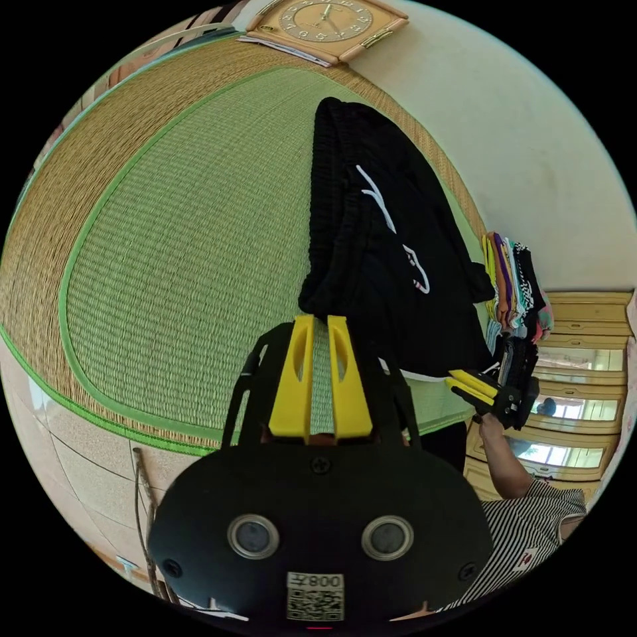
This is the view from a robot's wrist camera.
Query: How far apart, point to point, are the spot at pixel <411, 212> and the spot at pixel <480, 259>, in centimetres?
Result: approx. 66.5 centimetres
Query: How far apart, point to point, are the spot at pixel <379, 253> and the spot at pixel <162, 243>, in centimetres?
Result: approx. 25.9 centimetres
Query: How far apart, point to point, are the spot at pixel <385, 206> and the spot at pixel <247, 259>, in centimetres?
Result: approx. 24.4 centimetres
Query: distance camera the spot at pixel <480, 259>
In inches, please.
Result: approx. 25.5 inches
